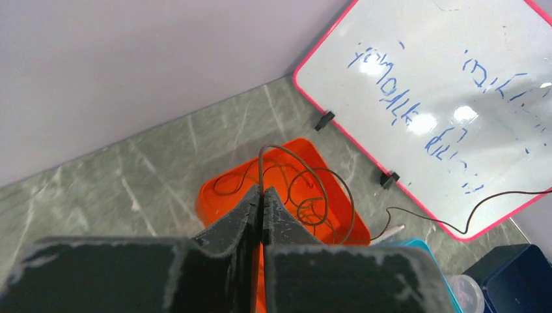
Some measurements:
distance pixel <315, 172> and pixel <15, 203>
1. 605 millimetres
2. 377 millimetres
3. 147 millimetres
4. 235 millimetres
2. 377 millimetres
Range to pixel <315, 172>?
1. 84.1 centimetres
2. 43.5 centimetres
2. 43.5 centimetres
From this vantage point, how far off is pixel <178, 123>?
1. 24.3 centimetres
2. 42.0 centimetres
2. 42.0 centimetres
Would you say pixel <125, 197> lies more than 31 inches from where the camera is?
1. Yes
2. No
2. No
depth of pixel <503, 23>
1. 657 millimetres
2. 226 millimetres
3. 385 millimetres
3. 385 millimetres
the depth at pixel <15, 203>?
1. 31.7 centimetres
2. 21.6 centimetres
1. 31.7 centimetres
